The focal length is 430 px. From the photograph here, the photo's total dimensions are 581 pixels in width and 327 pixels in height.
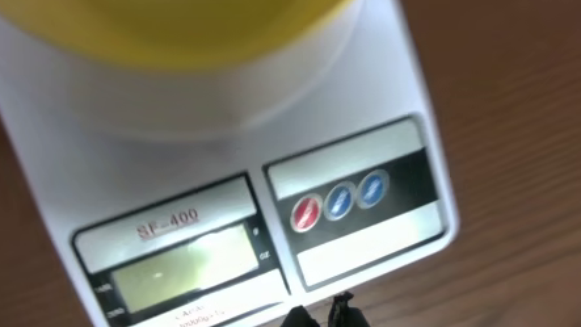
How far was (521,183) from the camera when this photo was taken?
20.1 centimetres

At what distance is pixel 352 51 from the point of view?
0.550 feet

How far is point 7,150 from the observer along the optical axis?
0.575ft

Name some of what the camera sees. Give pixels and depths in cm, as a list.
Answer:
- white scale (219, 143): 16.2 cm

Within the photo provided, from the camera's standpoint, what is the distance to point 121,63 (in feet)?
0.327

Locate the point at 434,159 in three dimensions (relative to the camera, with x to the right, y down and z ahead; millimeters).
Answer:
(61, -2, 175)

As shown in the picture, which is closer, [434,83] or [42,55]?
[42,55]

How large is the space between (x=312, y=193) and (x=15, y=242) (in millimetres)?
119

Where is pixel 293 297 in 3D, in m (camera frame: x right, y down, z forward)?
(0.001, 0.055, 0.173)

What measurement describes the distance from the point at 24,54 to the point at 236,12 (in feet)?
0.223

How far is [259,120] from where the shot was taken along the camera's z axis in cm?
16.2

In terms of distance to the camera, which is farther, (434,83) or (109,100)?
(434,83)

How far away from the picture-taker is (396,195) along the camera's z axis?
0.572 feet

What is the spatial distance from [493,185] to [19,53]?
19.8 centimetres

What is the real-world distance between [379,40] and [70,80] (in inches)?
4.39

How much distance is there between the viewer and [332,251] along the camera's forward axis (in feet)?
0.568

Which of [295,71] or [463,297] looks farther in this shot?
[463,297]

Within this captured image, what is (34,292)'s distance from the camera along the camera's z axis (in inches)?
6.91
